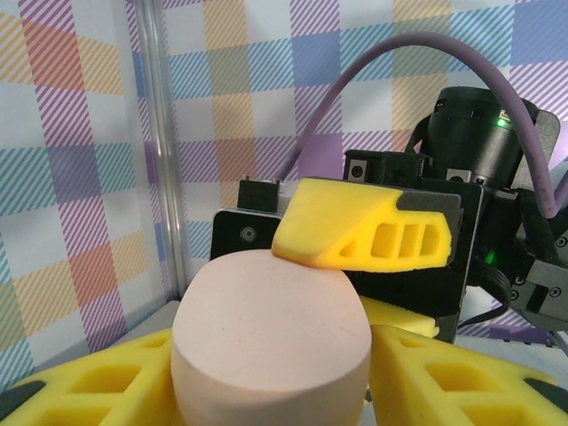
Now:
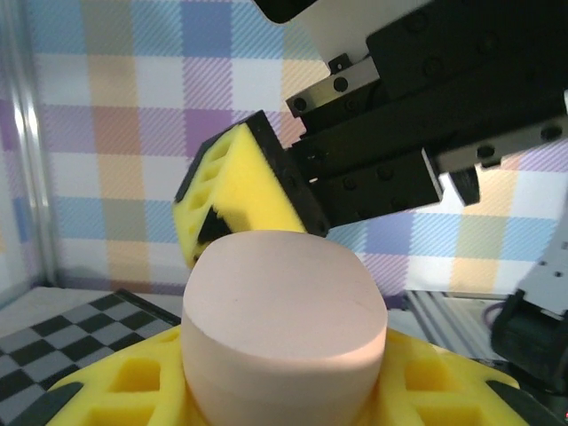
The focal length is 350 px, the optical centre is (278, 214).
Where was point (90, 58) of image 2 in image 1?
[214, 98]
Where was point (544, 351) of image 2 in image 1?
out of view
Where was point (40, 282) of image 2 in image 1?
[173, 296]
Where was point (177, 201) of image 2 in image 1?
moved
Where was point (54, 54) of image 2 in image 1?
[187, 99]
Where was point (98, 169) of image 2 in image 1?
[220, 196]
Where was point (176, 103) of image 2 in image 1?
[288, 131]
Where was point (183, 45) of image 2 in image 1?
[294, 77]
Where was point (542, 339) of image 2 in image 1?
out of view
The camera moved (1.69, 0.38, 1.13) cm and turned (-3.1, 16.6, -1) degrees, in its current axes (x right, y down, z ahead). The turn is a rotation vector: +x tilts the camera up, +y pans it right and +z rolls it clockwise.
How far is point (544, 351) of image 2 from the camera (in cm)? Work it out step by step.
In image 1: out of view, so can't triangulate
Depth by eye ≈ 33.1 cm
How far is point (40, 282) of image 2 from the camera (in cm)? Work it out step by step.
In image 1: (173, 296)
Lens distortion: small
Without the rotation = (173, 296) rotated by (3.1, -16.6, 1) degrees = (49, 283)
Disparity in x = 49 − 40 = 9 px, too small to triangulate
Depth by eye ≈ 70.5 cm
